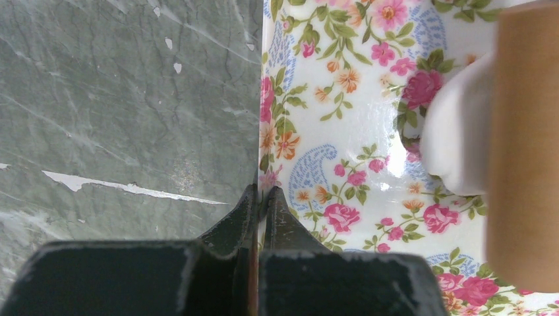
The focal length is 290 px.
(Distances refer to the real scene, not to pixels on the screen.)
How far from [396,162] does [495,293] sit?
0.12 meters

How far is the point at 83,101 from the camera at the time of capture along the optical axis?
5.47 inches

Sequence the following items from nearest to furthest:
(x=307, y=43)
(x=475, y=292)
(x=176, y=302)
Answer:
(x=176, y=302)
(x=307, y=43)
(x=475, y=292)

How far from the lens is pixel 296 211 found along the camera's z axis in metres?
0.15

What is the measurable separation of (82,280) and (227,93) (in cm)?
11.3

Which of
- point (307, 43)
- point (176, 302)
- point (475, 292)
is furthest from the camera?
point (475, 292)

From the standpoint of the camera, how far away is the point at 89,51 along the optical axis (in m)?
0.13

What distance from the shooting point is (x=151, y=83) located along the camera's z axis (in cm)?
13.5

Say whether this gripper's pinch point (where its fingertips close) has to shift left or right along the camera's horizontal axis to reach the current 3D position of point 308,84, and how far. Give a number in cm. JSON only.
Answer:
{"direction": "right", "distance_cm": 2.0}

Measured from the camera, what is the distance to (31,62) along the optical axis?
132 mm

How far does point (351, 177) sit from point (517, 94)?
0.07 meters

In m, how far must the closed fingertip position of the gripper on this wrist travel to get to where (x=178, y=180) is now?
0.05

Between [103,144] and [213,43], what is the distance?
0.08 meters

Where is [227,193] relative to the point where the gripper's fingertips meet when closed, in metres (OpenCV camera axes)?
(-0.022, 0.001, 0.007)

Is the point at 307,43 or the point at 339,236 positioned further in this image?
the point at 339,236

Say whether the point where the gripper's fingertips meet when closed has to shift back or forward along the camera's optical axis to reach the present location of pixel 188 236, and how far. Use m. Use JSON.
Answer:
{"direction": "forward", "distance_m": 0.019}

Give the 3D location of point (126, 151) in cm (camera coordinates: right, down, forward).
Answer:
(-8.0, -0.5, 14.8)

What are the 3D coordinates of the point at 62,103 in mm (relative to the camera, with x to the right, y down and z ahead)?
(-107, -28, 140)

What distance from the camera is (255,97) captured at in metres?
0.14

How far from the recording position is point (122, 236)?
17.0 centimetres

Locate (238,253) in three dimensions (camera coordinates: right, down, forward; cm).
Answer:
(-0.9, 2.2, 6.6)

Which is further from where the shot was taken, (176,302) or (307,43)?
(307,43)

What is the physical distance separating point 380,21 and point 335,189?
0.08 meters

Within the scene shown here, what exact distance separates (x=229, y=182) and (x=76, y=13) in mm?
104

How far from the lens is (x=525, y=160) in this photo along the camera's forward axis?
95mm

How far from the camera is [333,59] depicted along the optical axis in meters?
0.12

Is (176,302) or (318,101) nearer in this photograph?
(176,302)
